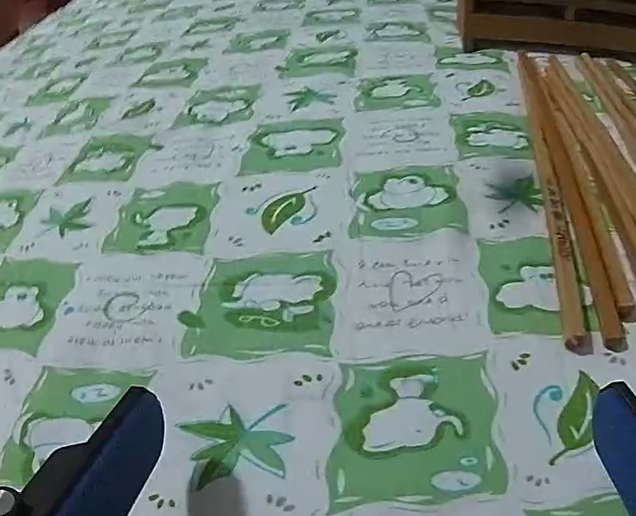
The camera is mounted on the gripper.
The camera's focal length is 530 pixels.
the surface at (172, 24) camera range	40 cm
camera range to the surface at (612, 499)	10 cm
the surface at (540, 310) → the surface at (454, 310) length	3 cm
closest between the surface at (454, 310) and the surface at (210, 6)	The surface at (454, 310)
